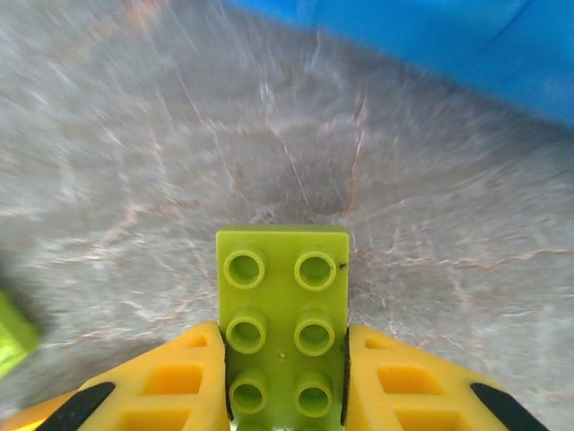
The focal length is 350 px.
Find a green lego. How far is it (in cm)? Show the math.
Pixel: (282, 274)
Endpoints: (220, 327), (346, 327)
Span in pixels = 346 - 220 = 126 px
Actual span ~ 3.0 cm
Distance = focal length * actual span / span in pixels = 350 * 3.0 / 126 = 8.3 cm
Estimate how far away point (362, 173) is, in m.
0.123
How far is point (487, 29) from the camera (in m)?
0.069
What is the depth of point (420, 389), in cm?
6.8
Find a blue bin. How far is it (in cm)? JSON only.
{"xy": [505, 48], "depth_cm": 7.3}
